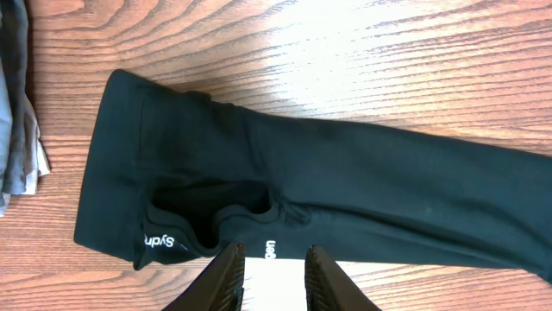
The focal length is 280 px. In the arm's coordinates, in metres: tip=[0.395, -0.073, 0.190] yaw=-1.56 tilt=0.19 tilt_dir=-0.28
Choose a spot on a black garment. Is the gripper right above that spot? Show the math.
Black garment: pixel (211, 174)
Where the gripper would land: (265, 139)
Gap right in the picture ≈ -0.052 m
Gap up in the picture ≈ -0.033 m
Picture right, in the arm's axes = (cos(yaw), sin(yaw)) = (cos(-1.56), sin(-1.56)) = (0.011, -1.000)
Picture up, in the arm's axes = (-sin(yaw), cos(yaw)) = (1.000, 0.011)
Move = gap right · picture right + gap up · picture up = -0.052 · (0.011, -1.000) + (-0.033) · (1.000, 0.011) = (-0.034, 0.052) m
Goal = tip + move = (0.395, -0.073) + (-0.034, 0.052) = (0.361, -0.021) m
Length of the move = √((-0.034)² + 0.052²) = 0.062 m
Lined up (within 0.02 m)? 0.062 ≥ 0.02, so no
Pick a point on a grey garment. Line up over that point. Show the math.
Grey garment: pixel (14, 27)
Where the gripper would land: (265, 139)
Gap right in the picture ≈ -0.204 m
Gap up in the picture ≈ 0.095 m
Picture right, in the arm's axes = (cos(yaw), sin(yaw)) = (cos(-1.56), sin(-1.56)) = (0.011, -1.000)
Picture up, in the arm's axes = (-sin(yaw), cos(yaw)) = (1.000, 0.011)
Move = gap right · picture right + gap up · picture up = -0.204 · (0.011, -1.000) + 0.095 · (1.000, 0.011) = (0.093, 0.205) m
Goal = tip + move = (0.395, -0.073) + (0.093, 0.205) = (0.488, 0.132) m
Length of the move = √(0.093² + 0.205²) = 0.225 m
Lined up to begin with (within 0.02 m)? 0.225 ≥ 0.02, so no
